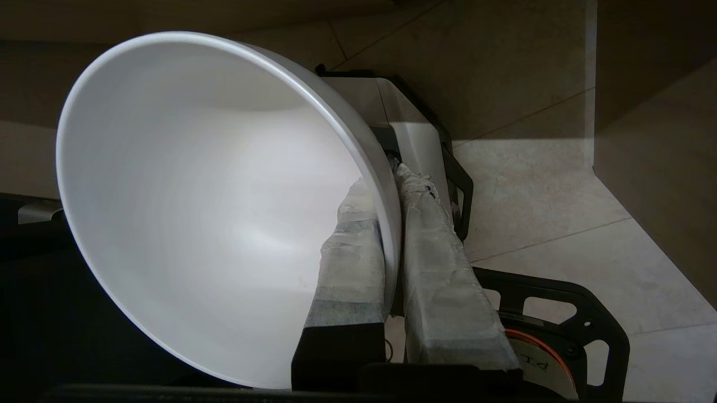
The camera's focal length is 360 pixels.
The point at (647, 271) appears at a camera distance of 84.0 centimeters.
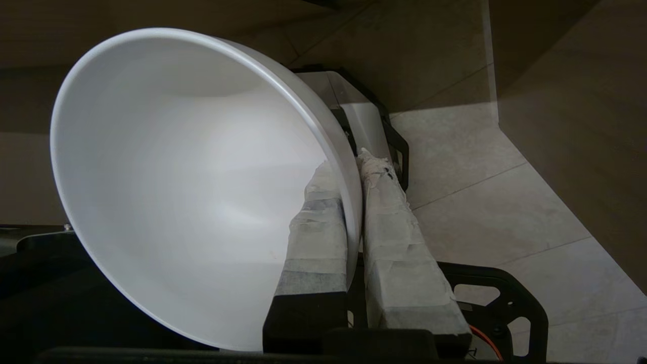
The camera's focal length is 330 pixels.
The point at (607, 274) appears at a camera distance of 103.3 centimeters.
